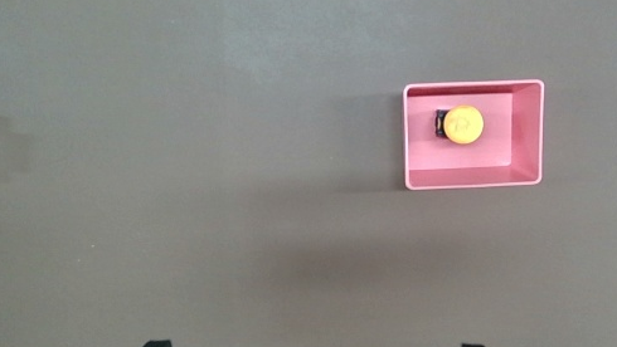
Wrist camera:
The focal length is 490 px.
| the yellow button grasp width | 0.039 m |
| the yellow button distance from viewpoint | 0.484 m |
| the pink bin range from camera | 0.572 m |
